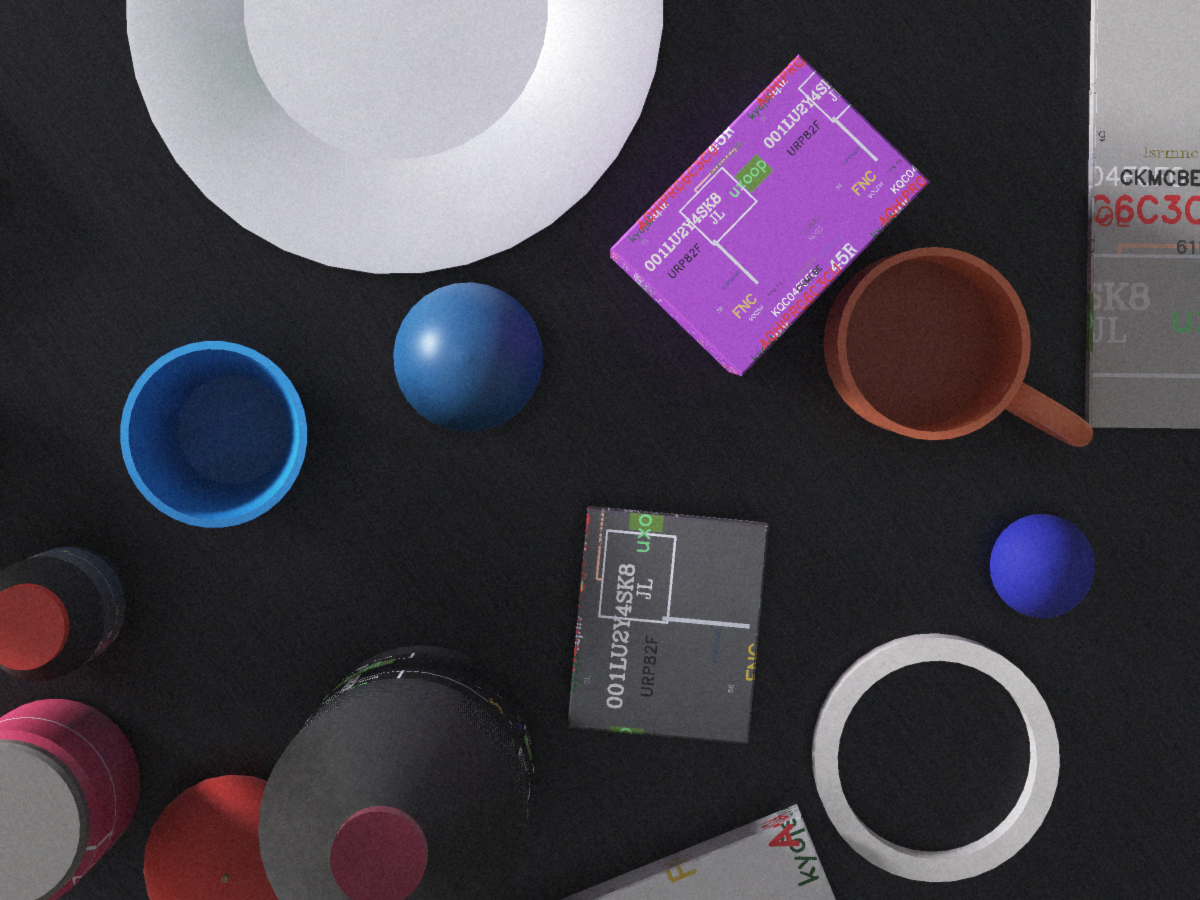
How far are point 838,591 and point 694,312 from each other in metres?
0.199

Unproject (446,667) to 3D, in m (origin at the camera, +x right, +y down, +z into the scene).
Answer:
(-0.056, 0.080, 1.530)

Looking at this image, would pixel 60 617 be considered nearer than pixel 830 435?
Yes

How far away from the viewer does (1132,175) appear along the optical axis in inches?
62.80

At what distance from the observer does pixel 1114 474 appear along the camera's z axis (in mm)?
1612

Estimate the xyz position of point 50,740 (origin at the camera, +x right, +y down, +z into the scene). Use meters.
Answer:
(-0.195, 0.103, 1.482)

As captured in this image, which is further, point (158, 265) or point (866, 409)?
point (158, 265)

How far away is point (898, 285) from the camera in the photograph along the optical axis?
1606mm

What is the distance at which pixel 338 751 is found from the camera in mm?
1361

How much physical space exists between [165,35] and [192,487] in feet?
0.570

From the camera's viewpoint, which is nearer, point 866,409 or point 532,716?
point 866,409

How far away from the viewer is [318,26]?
1.604 m

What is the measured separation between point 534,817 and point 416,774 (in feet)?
0.902

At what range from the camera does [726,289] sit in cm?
145.4

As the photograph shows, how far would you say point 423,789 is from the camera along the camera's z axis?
4.400 feet

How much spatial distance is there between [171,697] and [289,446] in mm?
114

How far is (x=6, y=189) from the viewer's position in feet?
5.282
